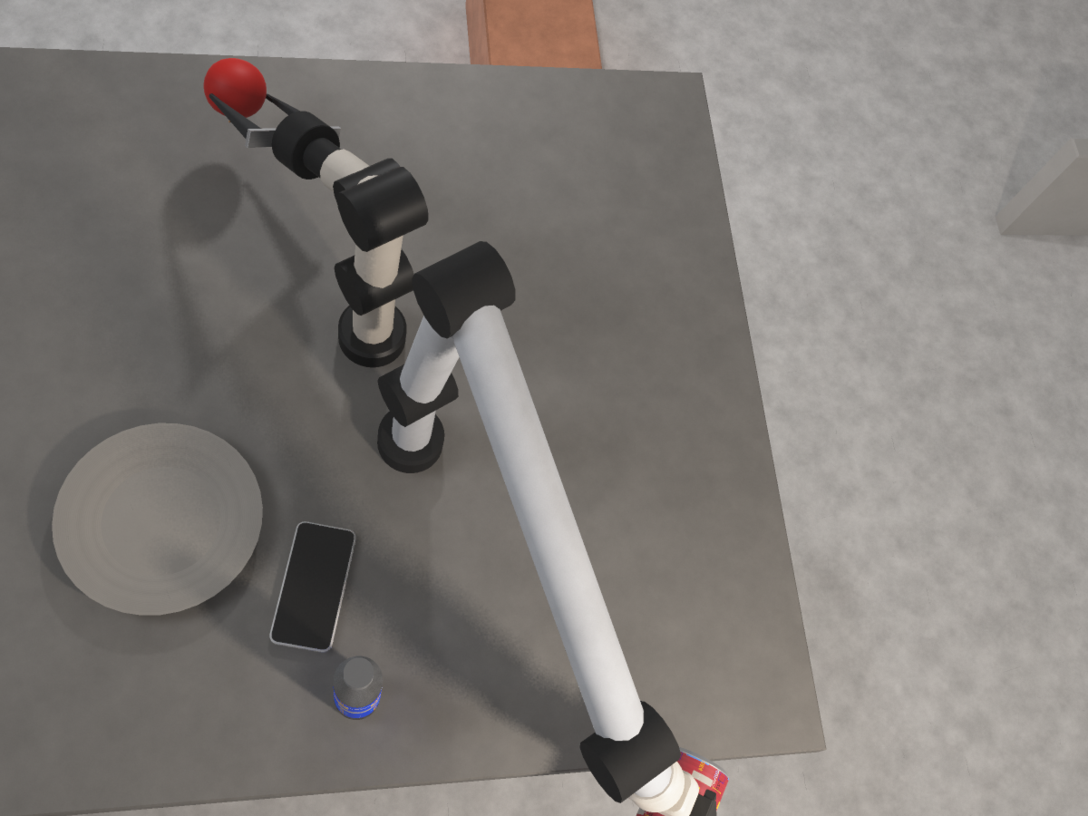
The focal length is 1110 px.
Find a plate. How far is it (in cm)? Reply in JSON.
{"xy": [157, 519], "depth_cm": 128.0}
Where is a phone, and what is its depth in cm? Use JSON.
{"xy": [313, 587], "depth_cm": 127.3}
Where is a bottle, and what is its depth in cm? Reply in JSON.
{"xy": [357, 687], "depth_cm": 110.0}
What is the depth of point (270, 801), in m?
1.971
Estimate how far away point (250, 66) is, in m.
1.399
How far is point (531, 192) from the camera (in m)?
1.549
